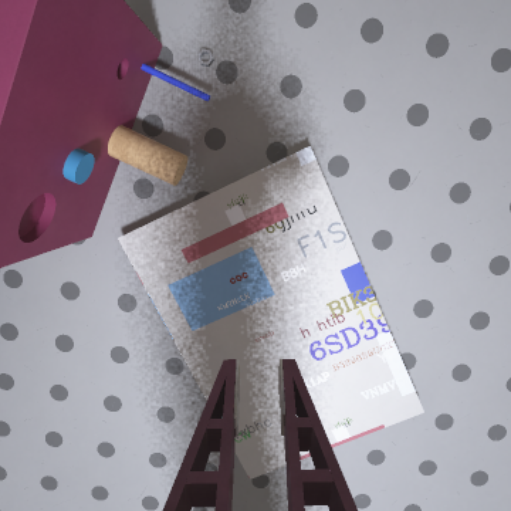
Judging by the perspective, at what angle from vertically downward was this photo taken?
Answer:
approx. 12°
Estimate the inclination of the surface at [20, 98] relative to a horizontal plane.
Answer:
approx. 90°
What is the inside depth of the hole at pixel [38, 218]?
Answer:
approx. 0.7 cm
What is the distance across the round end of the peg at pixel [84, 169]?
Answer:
approx. 1.9 cm
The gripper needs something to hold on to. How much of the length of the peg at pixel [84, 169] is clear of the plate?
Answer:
approx. 0.7 cm
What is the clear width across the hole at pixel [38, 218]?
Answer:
approx. 3.0 cm
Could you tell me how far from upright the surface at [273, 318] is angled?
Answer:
approx. 90°
